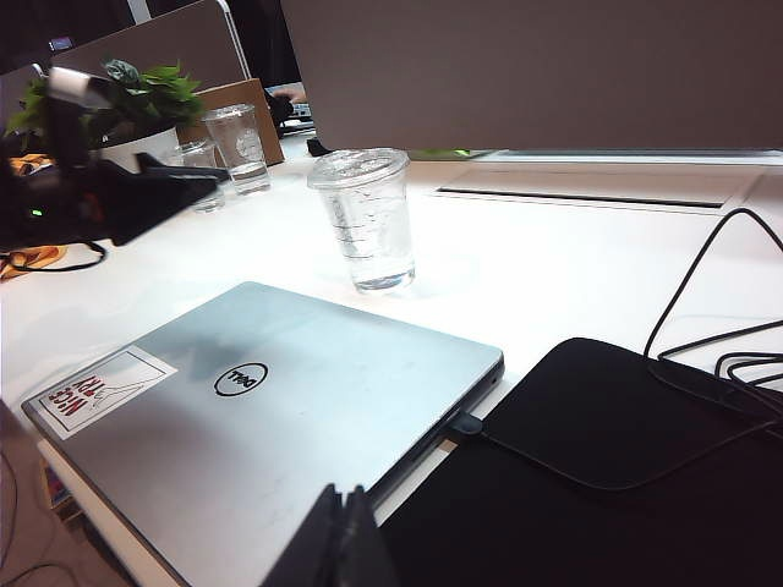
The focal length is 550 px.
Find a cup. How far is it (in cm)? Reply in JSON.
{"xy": [360, 184], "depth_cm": 47.0}
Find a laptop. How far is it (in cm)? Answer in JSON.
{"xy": [211, 431], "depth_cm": 36.5}
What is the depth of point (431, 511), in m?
0.28
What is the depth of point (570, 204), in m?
0.65
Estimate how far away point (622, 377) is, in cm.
34.9
